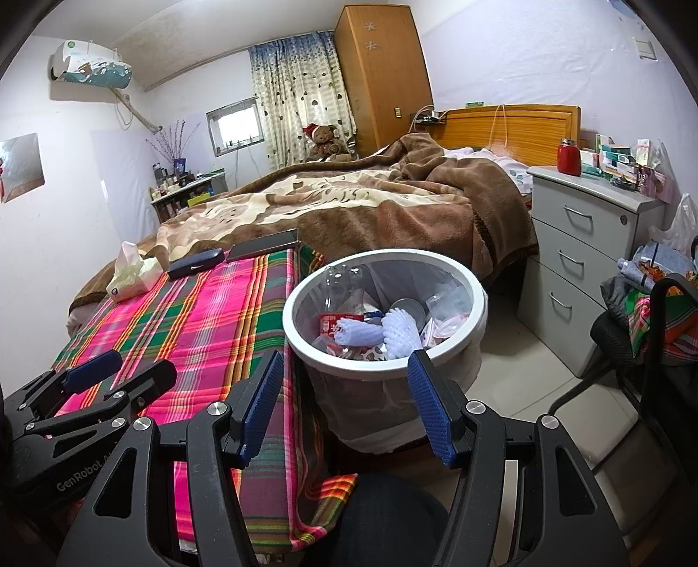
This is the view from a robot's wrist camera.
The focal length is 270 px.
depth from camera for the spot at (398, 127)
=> 1.798 meters
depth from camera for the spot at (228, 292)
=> 0.407 meters
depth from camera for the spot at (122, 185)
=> 1.603 meters
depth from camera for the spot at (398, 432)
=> 0.256 meters
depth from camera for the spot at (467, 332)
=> 0.230 meters
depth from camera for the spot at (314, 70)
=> 2.031 meters
